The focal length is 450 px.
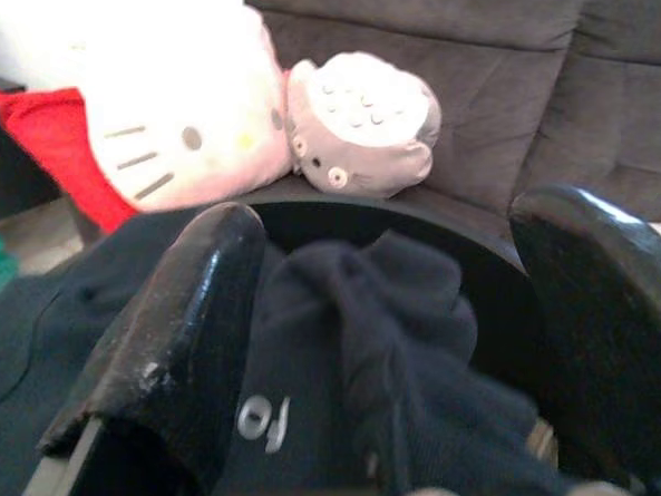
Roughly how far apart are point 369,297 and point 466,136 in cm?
81.3

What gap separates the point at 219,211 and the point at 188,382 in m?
0.039

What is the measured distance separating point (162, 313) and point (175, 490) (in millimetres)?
27

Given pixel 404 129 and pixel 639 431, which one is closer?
pixel 639 431

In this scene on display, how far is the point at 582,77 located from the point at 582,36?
77 mm

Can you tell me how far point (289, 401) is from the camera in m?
0.149

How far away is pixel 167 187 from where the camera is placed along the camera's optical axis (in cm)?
74.7

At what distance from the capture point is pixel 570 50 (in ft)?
2.742

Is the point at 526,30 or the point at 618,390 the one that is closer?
the point at 618,390

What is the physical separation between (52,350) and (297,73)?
0.807 m

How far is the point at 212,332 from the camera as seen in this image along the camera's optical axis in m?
0.068

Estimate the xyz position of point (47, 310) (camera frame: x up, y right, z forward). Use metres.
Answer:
(-0.021, -0.096, 0.154)

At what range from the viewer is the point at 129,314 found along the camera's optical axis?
0.064 meters

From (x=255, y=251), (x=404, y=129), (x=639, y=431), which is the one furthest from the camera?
(x=404, y=129)

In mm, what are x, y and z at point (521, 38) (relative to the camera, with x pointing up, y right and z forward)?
(400, 364, 848)

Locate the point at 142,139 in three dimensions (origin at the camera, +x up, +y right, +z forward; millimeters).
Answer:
(174, -302, 726)

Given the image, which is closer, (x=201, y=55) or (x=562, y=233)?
(x=562, y=233)

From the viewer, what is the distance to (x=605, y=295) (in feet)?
0.233

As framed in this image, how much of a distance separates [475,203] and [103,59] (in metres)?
0.718

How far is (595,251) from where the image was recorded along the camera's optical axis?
73mm

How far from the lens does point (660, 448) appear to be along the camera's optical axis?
0.062m

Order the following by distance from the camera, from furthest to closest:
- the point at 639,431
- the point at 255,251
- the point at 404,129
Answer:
1. the point at 404,129
2. the point at 255,251
3. the point at 639,431

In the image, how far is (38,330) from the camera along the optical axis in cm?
14.4
